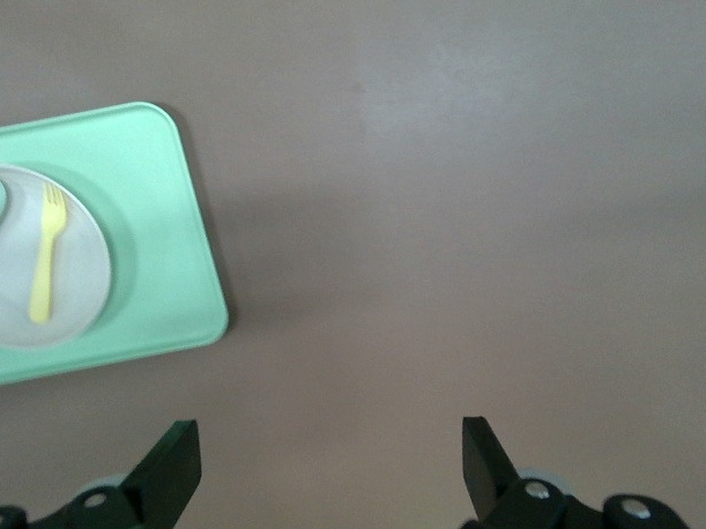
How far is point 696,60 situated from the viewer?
0.452m

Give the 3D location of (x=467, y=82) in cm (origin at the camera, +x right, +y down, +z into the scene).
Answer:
(11.8, -18.7, 45.4)

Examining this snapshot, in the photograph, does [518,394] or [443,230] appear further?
[518,394]

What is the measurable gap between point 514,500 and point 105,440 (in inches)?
23.06

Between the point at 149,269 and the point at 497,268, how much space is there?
15.25 inches

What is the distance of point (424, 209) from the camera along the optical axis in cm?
48.6

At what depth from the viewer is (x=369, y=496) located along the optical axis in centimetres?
57.6

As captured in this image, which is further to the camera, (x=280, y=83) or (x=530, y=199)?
(x=530, y=199)

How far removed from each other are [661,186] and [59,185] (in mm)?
641

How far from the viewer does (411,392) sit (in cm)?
54.1

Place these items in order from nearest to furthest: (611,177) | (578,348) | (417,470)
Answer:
(611,177), (578,348), (417,470)

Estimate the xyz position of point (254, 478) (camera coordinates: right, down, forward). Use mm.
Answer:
(-124, 271, 566)

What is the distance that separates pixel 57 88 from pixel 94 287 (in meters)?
0.207

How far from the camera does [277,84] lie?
1.483ft

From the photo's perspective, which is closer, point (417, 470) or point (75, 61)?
point (75, 61)

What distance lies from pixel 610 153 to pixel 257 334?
440 mm

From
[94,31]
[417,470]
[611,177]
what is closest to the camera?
[94,31]

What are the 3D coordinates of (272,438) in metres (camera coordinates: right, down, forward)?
(-0.100, 0.214, 0.553)

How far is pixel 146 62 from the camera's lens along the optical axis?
44.5 cm

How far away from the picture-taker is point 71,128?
45.6 centimetres

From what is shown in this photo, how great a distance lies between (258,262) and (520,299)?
302 mm

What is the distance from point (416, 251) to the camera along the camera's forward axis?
498 mm

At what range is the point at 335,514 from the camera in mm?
582
